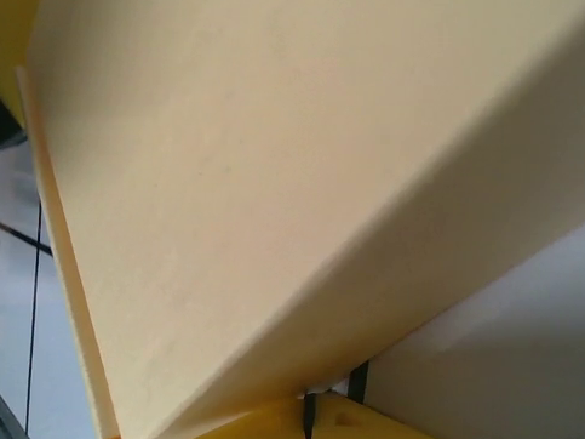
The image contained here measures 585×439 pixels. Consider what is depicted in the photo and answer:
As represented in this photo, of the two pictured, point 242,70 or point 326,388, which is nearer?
point 242,70

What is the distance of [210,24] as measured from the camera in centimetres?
7.0

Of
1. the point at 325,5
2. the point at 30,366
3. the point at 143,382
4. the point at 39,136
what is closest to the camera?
the point at 325,5

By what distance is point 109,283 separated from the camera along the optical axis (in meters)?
0.088

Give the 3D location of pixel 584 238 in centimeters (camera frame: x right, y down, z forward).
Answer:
(4.0, 0.3, 6.5)

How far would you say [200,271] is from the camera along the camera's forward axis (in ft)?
0.220

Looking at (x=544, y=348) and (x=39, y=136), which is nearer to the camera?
(x=544, y=348)

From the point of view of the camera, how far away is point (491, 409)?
0.239 feet

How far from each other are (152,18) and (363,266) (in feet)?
0.192

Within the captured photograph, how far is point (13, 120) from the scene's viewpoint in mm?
134

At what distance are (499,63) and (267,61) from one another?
0.030 m

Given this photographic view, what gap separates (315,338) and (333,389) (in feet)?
0.115

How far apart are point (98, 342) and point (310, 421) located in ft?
0.141

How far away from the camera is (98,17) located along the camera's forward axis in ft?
0.326

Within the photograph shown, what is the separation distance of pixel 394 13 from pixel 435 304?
1.77 inches

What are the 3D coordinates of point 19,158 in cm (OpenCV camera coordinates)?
(-14.6, -3.2, 25.8)

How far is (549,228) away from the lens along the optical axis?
2.52 inches

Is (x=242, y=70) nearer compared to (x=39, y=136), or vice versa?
(x=242, y=70)

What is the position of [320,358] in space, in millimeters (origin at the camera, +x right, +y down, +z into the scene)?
(4, 22, 74)

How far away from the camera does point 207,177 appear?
68mm

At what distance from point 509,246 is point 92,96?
0.276 feet

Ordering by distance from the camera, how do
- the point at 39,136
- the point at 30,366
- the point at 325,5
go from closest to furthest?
the point at 325,5 → the point at 39,136 → the point at 30,366

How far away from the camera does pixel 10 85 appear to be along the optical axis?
0.432 ft
